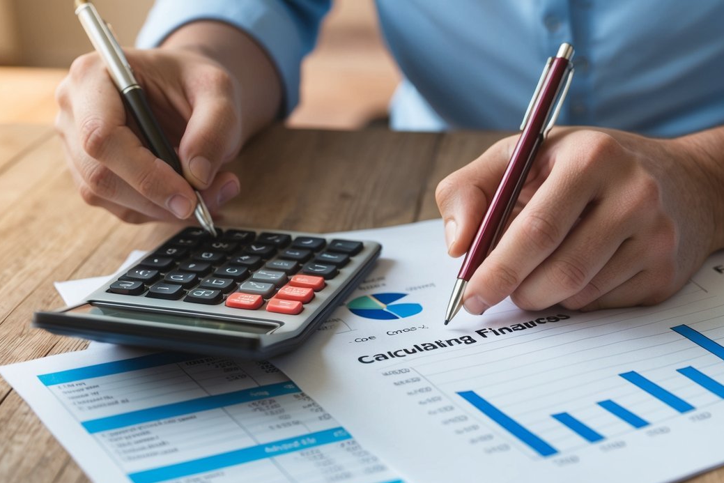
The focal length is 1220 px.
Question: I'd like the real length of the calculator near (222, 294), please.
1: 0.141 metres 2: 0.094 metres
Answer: 1

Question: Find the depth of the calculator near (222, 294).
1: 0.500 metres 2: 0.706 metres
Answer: 1

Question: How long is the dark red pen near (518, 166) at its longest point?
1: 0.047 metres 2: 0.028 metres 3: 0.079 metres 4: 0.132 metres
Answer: 4

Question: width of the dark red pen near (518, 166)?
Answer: 0.008 metres

